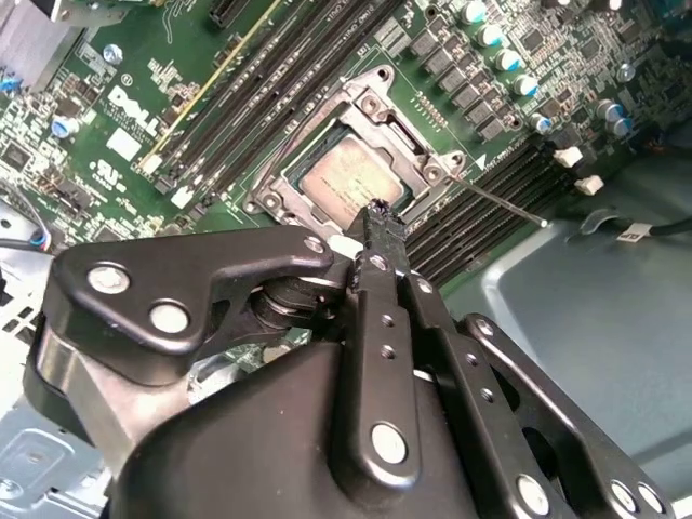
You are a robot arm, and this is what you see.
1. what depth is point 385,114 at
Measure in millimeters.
204 millimeters.
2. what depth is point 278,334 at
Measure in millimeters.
112 millimeters.
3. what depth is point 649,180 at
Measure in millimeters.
203 millimeters.
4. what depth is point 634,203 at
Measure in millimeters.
202 millimeters.
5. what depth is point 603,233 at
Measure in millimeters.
206 millimeters.
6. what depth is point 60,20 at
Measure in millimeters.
131 millimeters.
